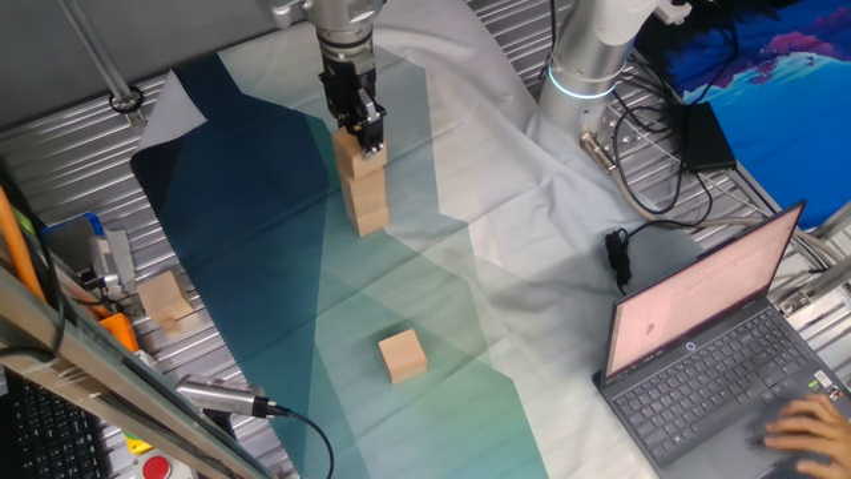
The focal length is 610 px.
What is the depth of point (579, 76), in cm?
104.0
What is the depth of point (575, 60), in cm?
101.8
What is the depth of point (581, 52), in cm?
99.8
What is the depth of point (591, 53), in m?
0.992
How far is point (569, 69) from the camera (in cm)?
104.0
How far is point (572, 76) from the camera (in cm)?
104.7
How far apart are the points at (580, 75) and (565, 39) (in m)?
0.066
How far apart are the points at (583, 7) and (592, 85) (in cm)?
15.5
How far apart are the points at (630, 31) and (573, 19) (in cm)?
9.1
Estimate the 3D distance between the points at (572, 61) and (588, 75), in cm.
3.6
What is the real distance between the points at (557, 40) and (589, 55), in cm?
7.1
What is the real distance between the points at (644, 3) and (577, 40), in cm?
11.6
